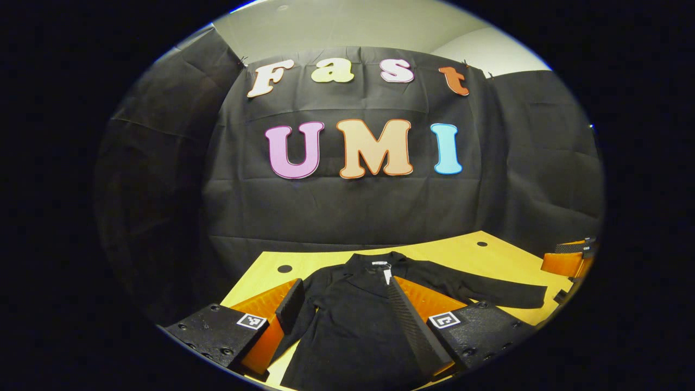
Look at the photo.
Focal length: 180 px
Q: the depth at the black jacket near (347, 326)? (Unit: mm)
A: 263 mm
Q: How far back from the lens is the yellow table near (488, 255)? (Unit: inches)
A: 17.8 in
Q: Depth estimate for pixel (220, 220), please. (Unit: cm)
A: 71.4 cm
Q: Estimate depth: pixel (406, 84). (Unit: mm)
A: 662 mm
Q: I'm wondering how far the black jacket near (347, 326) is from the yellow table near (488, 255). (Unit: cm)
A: 56.9 cm
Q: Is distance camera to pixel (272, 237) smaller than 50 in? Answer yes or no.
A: yes
